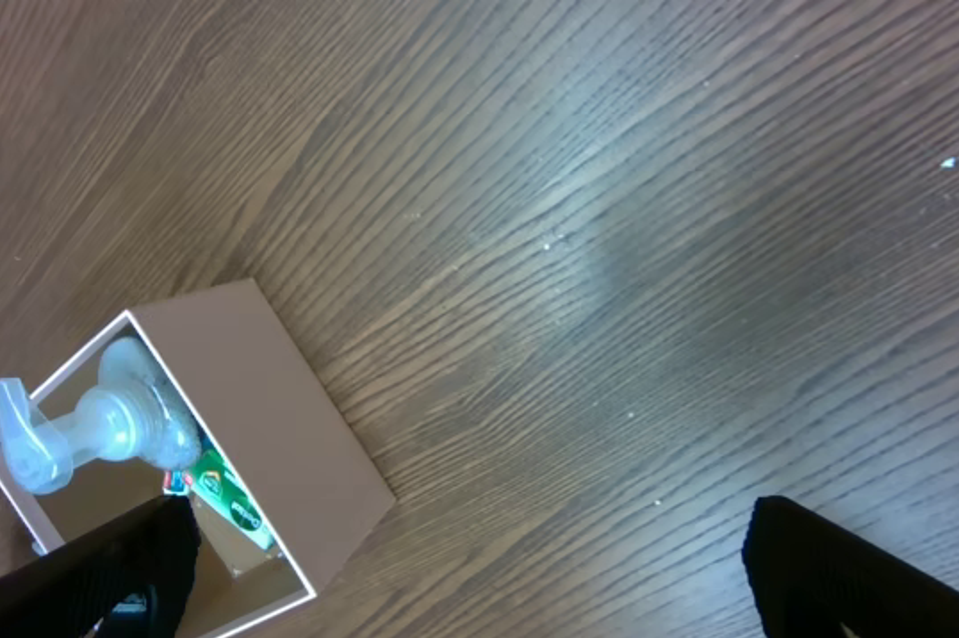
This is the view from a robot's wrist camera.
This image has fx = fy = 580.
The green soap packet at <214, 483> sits 15.0in from the gripper's fingertips.
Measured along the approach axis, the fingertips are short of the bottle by 7.1in.
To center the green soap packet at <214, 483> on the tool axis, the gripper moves 7.1in left and 8.3in down.
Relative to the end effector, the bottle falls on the left.
